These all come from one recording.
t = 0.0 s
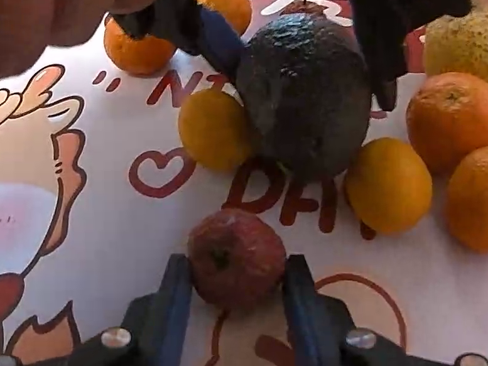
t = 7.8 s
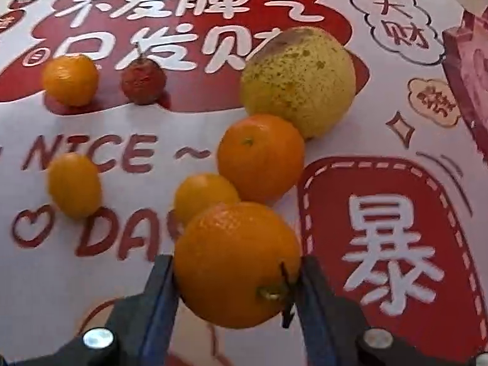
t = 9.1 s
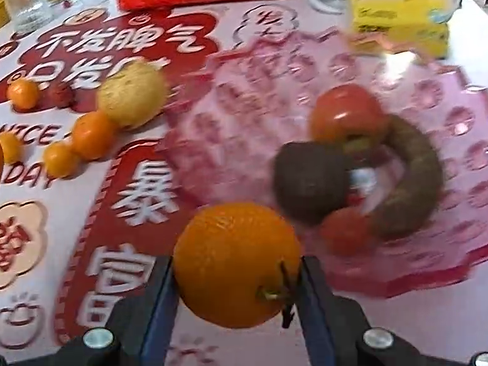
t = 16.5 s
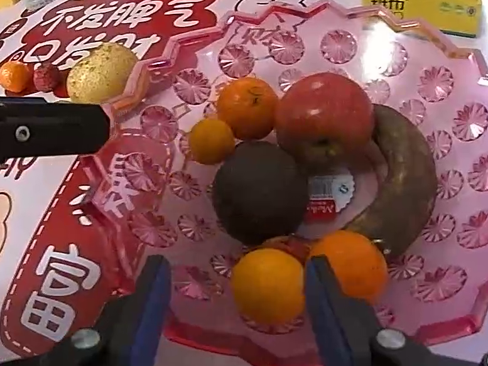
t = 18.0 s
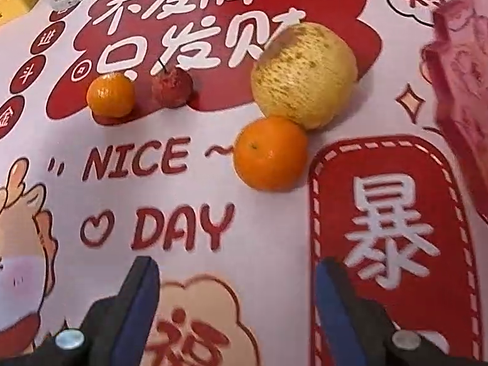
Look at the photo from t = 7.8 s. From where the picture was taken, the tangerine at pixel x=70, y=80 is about 9.4in away.
